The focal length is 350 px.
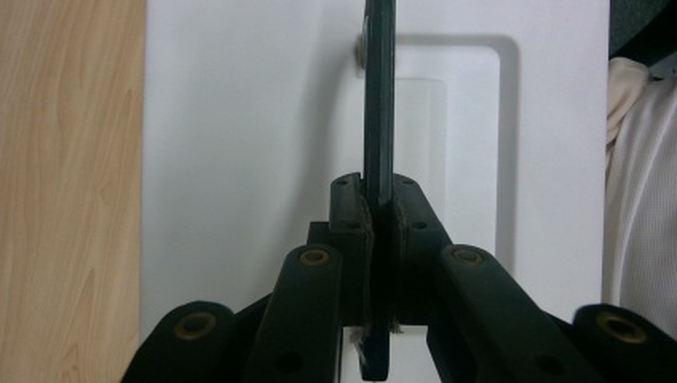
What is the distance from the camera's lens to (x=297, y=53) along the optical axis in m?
0.169

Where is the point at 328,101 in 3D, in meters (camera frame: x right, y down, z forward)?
(-0.005, -0.045, 0.171)

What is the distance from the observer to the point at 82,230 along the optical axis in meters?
0.331

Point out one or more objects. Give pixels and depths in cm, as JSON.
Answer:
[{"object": "thin handle bar", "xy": [379, 96], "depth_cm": 9.3}]

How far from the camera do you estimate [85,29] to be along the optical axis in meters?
0.340

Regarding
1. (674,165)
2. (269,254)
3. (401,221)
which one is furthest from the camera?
(674,165)

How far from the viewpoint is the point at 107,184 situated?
0.333 metres

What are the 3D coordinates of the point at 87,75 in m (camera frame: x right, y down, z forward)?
(-0.247, -0.114, 0.338)

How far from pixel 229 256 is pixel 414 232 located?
119 mm

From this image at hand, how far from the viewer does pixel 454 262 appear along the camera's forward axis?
0.072 metres

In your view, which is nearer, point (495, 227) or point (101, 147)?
point (495, 227)

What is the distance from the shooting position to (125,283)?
32.8 centimetres

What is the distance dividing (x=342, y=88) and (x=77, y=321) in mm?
342

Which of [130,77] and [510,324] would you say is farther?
[130,77]

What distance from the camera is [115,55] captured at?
0.339 m

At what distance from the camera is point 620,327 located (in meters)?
0.059

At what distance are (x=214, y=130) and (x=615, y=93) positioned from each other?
42.7cm

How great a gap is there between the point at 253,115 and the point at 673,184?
1.278 ft
